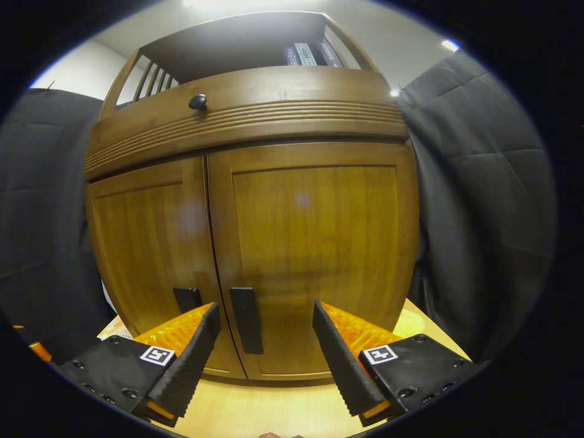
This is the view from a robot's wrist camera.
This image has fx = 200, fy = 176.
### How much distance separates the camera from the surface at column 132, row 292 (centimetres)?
It's 24.5 centimetres away.

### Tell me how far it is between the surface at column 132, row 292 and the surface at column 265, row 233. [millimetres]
290 millimetres

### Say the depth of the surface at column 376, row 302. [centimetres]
It's about 24.7 centimetres away.

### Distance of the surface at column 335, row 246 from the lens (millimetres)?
232 millimetres, roughly.

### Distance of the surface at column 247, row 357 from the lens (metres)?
Around 0.265 metres.

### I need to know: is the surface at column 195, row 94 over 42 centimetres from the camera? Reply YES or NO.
NO

